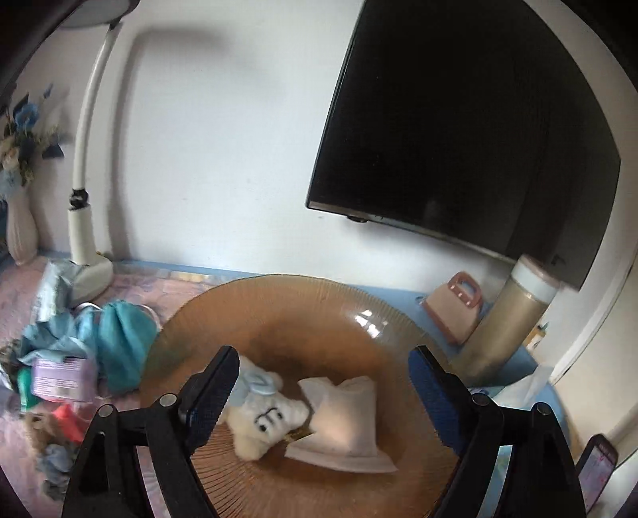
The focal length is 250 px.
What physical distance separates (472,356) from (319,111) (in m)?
0.395

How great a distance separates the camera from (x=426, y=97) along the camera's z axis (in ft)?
0.641

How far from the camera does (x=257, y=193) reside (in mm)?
336

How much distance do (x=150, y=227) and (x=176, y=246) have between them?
5.9 centimetres

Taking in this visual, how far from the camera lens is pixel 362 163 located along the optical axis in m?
0.237

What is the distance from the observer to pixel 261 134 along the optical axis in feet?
0.945

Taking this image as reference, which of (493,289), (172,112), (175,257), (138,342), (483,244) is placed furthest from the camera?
(493,289)

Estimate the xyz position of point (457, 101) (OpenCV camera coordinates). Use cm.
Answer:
(15.9, -21.2, 19.6)

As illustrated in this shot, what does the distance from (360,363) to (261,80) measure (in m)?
0.379

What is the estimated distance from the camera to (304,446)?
0.159 m

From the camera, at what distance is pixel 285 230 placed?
1.235ft

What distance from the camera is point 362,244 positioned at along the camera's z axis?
411 millimetres

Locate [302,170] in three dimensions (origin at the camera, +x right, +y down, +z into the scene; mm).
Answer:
(-27, -161, 328)

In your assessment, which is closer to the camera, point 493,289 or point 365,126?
point 365,126

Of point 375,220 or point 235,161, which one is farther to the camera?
point 235,161

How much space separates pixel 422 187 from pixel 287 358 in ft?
0.813

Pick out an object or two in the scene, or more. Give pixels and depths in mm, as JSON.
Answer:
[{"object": "amber ribbed bowl", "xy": [278, 310], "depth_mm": 246}, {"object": "gold flask", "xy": [506, 318], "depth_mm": 235}, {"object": "white pillow-like pouch", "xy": [346, 418], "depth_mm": 179}, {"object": "white plush toy", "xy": [267, 418], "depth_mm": 169}, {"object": "TV", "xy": [471, 119], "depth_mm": 209}]

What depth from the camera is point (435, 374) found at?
0.083 metres
